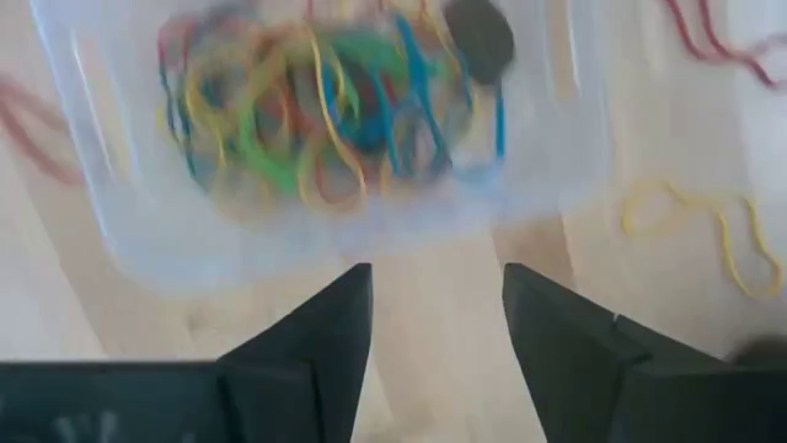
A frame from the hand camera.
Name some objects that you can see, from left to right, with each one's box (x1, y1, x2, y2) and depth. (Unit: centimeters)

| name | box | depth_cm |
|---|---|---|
| clear plastic container | [32, 0, 610, 289] | 21.4 |
| yellow rubber band | [186, 46, 251, 134] | 20.7 |
| green rubber band | [239, 52, 298, 194] | 22.0 |
| yellow rubber band | [272, 86, 291, 146] | 21.6 |
| yellow rubber band | [298, 137, 336, 210] | 22.1 |
| yellow rubber band | [306, 28, 368, 209] | 22.3 |
| green rubber band | [326, 49, 360, 119] | 22.0 |
| green rubber band | [330, 30, 407, 81] | 21.8 |
| yellow rubber band | [380, 156, 412, 199] | 23.0 |
| blue rubber band | [395, 14, 450, 175] | 22.5 |
| dark round object | [444, 0, 515, 85] | 22.8 |
| blue rubber band | [454, 82, 507, 181] | 24.0 |
| yellow rubber band | [621, 181, 782, 298] | 26.9 |

